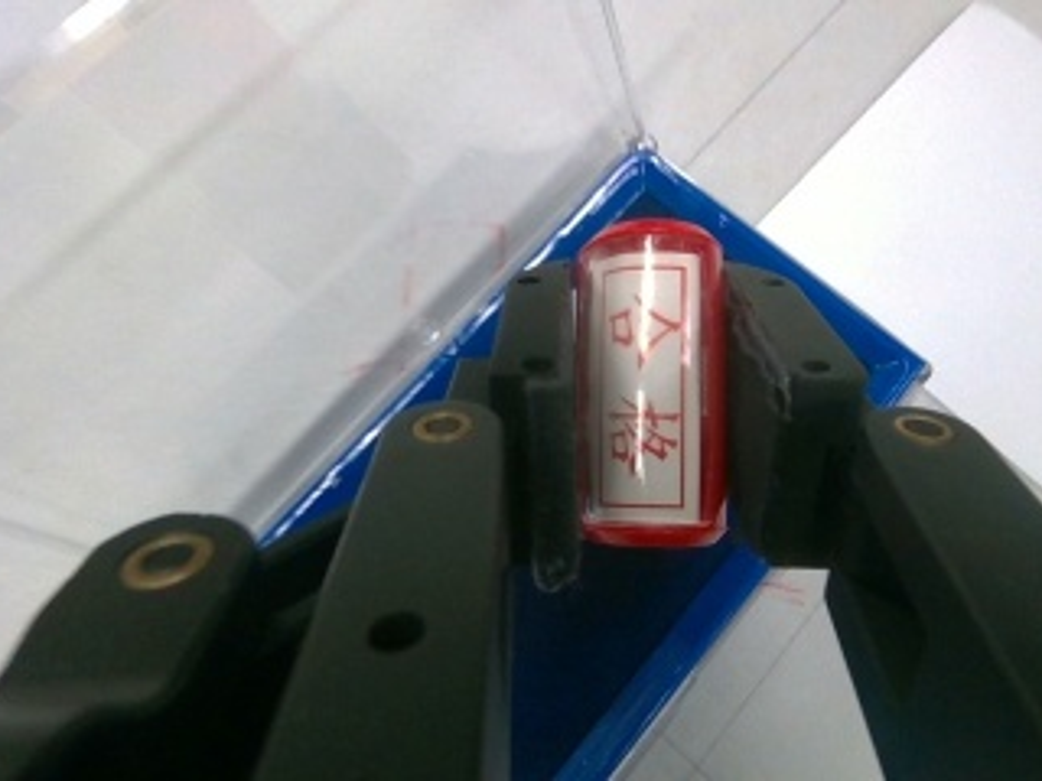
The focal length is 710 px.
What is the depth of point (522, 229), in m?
0.178
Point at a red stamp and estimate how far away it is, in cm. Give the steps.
Location: (649, 392)
Edges: (649, 219), (649, 545)
Apparent span = 545 − 219 = 326 px
Physical span ≈ 4.8 cm
Depth = focal length × physical span ÷ apparent span = 710 × 4.8 ÷ 326 = 10.5 cm
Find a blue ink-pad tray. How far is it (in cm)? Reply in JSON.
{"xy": [688, 629], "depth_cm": 14.2}
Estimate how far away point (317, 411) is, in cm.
16.5
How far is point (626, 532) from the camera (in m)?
0.102
